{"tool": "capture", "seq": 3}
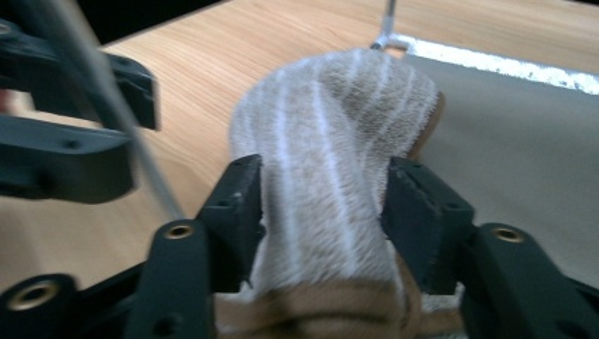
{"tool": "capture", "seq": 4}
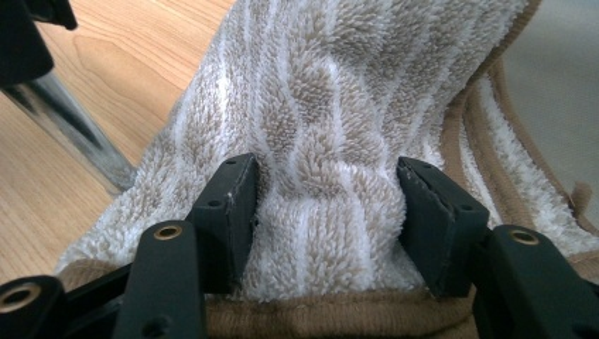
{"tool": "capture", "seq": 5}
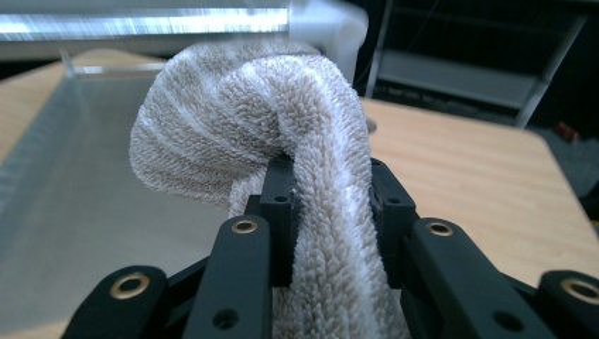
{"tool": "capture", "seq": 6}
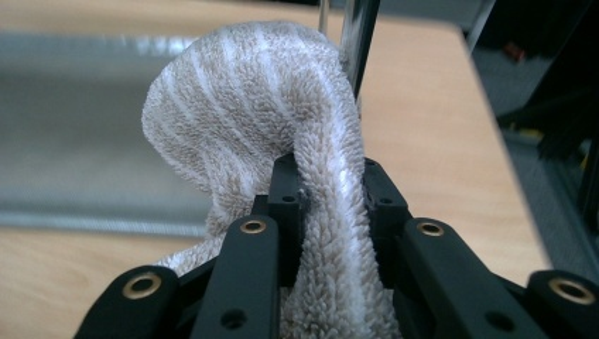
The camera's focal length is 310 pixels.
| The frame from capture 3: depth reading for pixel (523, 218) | 6.4 inches |
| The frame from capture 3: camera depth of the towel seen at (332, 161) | 3.9 inches |
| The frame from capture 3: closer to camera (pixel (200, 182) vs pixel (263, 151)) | pixel (263, 151) |
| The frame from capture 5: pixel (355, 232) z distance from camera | 3.0 inches |
